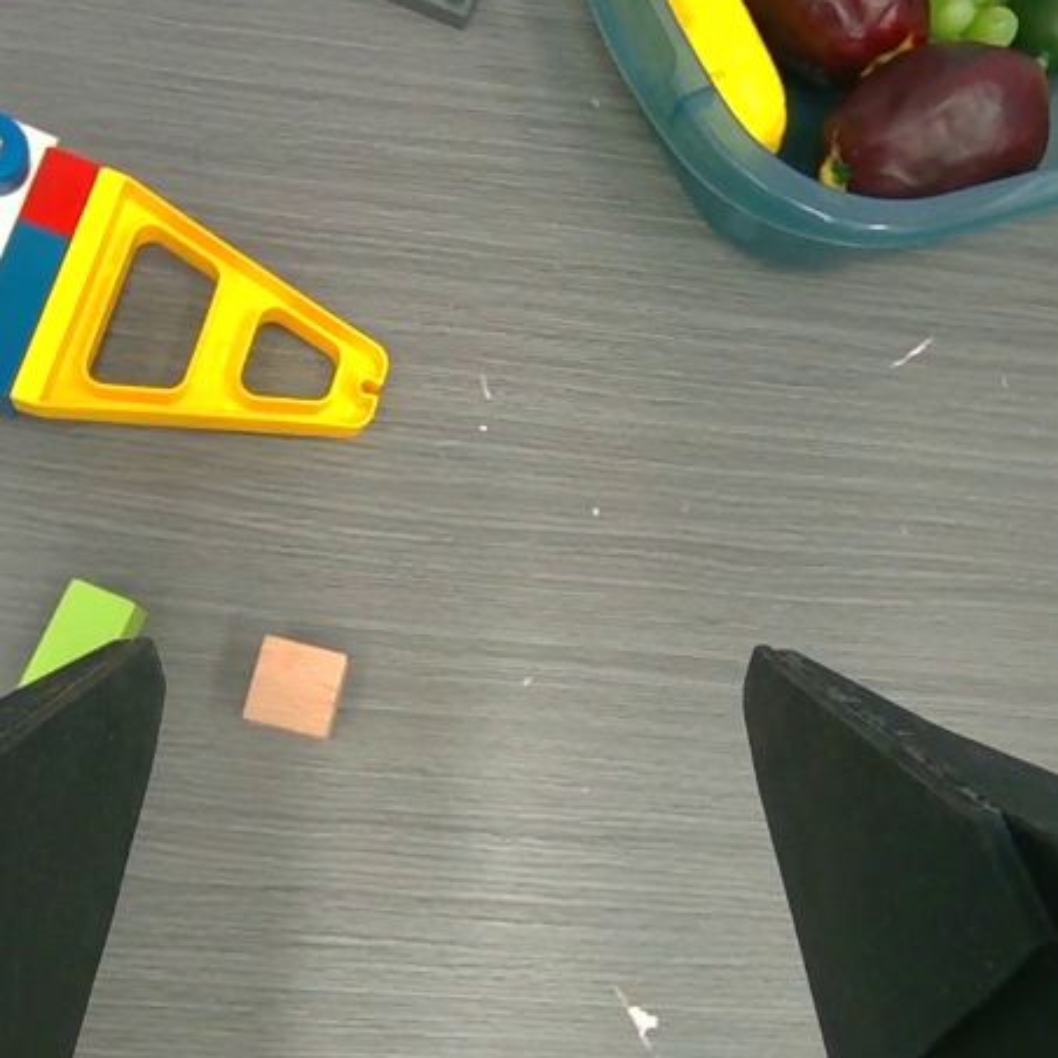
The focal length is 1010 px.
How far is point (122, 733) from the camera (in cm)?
13.3
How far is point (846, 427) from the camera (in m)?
0.423
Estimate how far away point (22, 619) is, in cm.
37.3
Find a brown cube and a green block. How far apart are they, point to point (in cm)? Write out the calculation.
Brown cube: pixel (298, 672), depth ~ 34.9 cm
Green block: pixel (99, 616), depth ~ 35.3 cm
Gap across the image ~ 7.3 cm
Depth gap = 35.3 - 34.9 = 0.4 cm
Total distance = sqrt(gap across the image**2 + depth gap**2) = sqrt(7.3**2 + 0.4**2) = 7.3 cm
